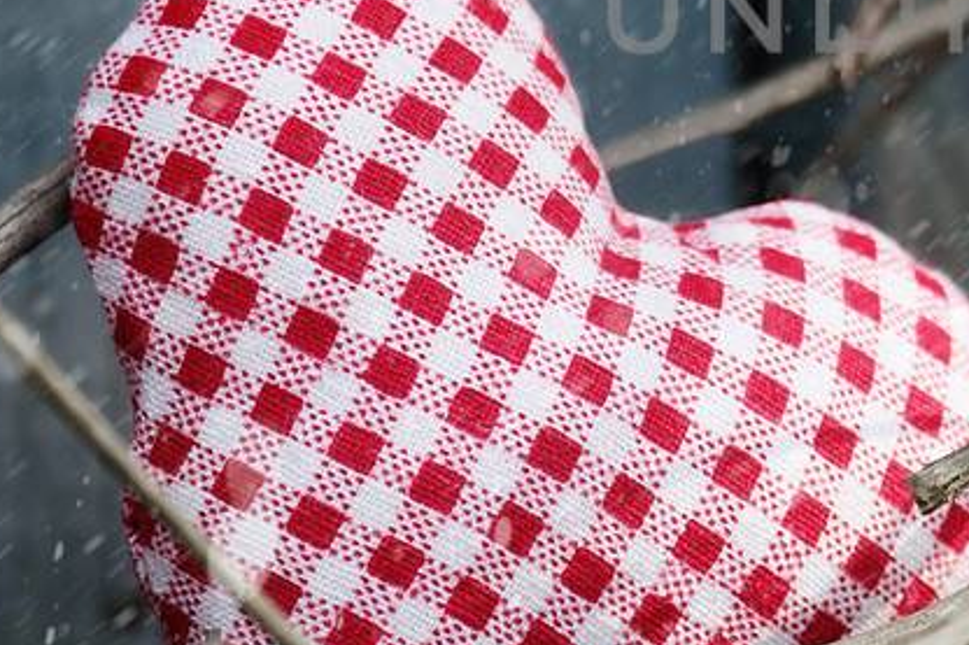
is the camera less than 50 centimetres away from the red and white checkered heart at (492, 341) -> Yes
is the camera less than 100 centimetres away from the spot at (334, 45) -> Yes
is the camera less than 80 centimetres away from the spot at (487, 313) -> Yes
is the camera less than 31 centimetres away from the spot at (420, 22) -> No
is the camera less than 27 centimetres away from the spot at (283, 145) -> No
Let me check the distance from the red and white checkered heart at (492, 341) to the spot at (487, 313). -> Looks like 0.002 metres.
